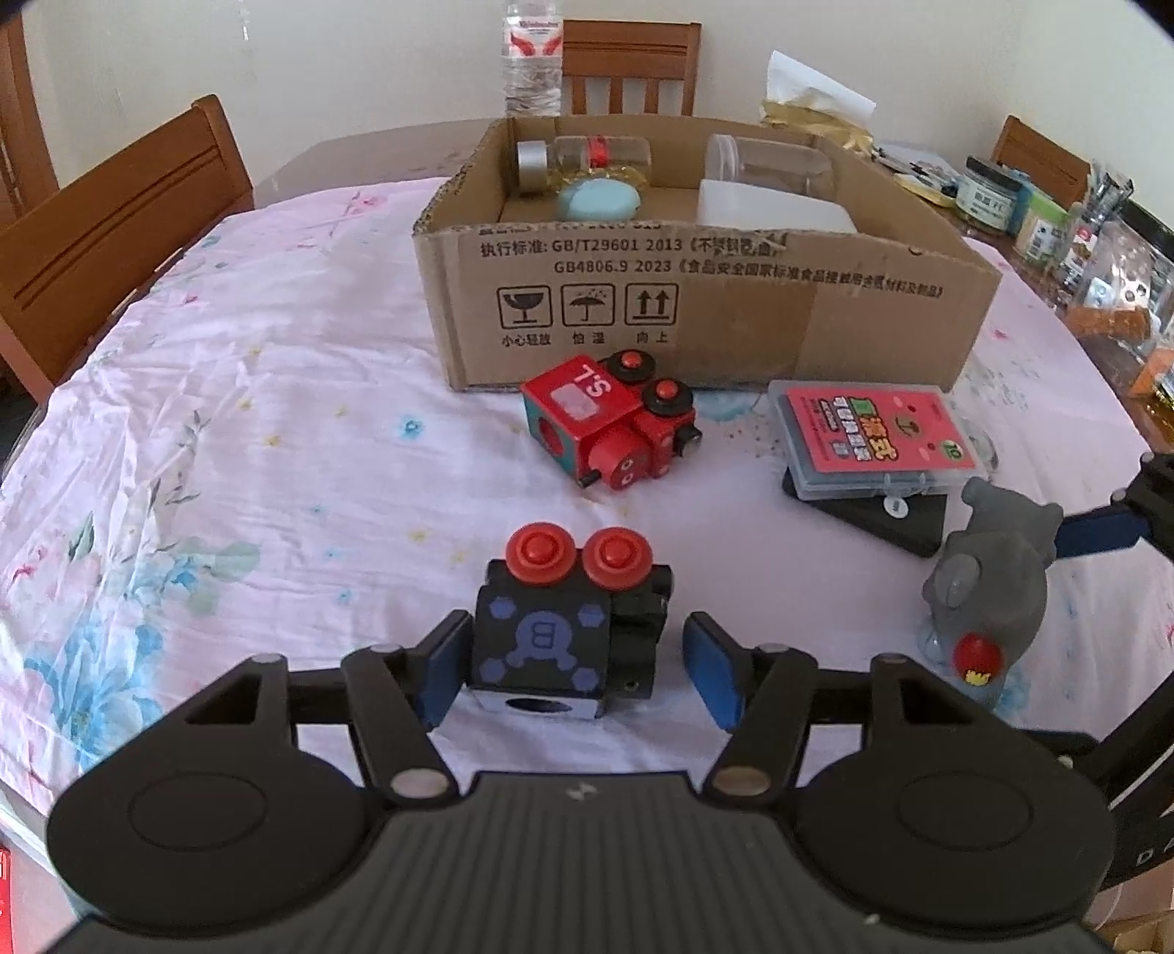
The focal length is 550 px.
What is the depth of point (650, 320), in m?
0.202
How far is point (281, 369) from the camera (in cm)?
23.9
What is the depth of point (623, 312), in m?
0.200
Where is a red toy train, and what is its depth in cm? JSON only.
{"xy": [613, 422], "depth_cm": 18.2}
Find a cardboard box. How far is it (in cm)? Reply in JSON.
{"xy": [523, 293], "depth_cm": 19.2}
